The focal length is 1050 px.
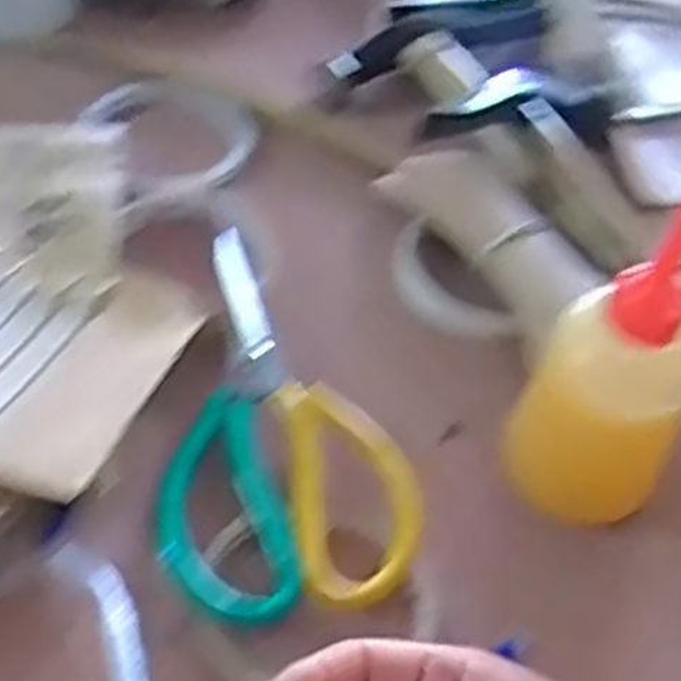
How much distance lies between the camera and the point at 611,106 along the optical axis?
2.012 feet

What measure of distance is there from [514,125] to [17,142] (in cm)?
26.6

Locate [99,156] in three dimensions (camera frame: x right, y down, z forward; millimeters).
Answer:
(-126, -96, 548)

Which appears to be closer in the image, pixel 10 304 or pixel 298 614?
pixel 298 614

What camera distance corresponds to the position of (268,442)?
1.479ft

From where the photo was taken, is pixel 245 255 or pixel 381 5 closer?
pixel 245 255

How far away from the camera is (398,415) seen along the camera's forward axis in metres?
0.483

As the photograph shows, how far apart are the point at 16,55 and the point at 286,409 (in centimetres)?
29.5

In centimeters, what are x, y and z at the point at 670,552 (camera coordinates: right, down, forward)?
(13.8, 8.9, 44.8)

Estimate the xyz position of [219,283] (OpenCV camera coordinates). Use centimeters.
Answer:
(-5.8, -2.7, 50.6)

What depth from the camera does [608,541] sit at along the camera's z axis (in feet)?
1.478

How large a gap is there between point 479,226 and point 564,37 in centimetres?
18.3

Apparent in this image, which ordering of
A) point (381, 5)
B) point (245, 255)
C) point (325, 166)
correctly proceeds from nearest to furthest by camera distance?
1. point (245, 255)
2. point (325, 166)
3. point (381, 5)

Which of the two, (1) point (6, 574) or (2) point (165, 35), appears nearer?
(1) point (6, 574)

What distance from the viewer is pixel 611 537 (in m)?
0.450

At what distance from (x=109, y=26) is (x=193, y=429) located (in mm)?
324

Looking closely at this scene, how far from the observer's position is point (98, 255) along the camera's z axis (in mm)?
503

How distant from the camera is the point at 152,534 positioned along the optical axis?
1.370 ft

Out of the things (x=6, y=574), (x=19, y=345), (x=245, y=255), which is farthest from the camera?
(x=245, y=255)

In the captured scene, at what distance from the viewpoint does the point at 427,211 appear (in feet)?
1.783

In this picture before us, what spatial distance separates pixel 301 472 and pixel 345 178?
0.193 meters

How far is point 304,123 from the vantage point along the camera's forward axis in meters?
0.602

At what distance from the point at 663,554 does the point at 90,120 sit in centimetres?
36.1
